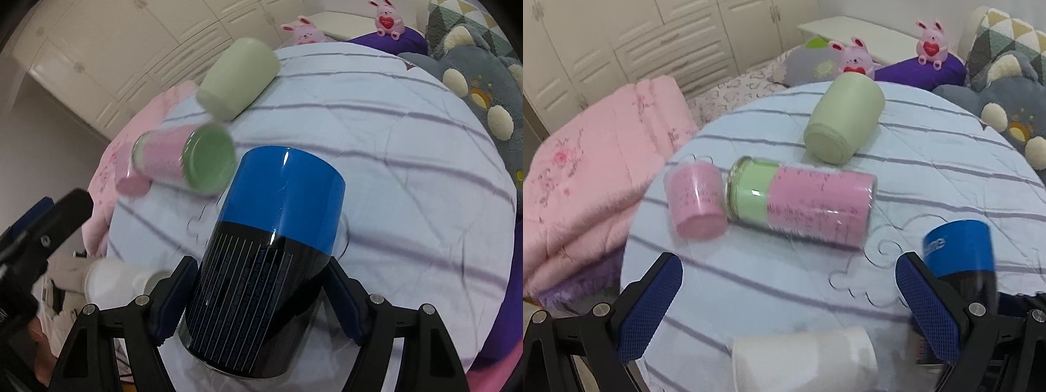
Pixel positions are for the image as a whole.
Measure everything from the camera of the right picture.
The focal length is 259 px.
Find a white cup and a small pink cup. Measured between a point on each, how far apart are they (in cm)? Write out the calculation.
White cup: pixel (806, 369), depth ≈ 12.0 cm
Small pink cup: pixel (697, 206), depth ≈ 24.1 cm
Difference across the image ≈ 13.0 cm
Depth difference = 24.1 - 12.0 = 12.1 cm
Total distance = √(difference across the image² + depth difference²) = √(13.0² + 12.1²) = 17.8 cm
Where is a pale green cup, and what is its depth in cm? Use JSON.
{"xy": [845, 122], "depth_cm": 27.5}
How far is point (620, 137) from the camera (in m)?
0.81
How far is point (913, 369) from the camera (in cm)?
14.7
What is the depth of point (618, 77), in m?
1.42
